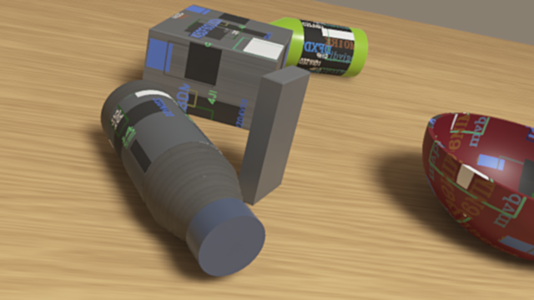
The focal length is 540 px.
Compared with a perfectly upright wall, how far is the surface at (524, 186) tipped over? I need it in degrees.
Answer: 46 degrees
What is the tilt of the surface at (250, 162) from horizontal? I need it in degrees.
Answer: 90 degrees
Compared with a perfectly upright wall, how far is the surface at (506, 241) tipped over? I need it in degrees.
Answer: 42 degrees
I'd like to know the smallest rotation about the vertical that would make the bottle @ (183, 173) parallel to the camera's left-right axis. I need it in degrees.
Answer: 61 degrees
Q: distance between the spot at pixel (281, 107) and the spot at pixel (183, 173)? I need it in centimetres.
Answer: 6.7 cm
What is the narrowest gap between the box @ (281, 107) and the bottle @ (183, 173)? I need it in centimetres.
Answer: 1.5 cm
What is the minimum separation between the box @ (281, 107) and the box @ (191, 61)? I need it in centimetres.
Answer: 6.3 cm
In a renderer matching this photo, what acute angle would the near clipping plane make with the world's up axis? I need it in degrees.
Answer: 25 degrees
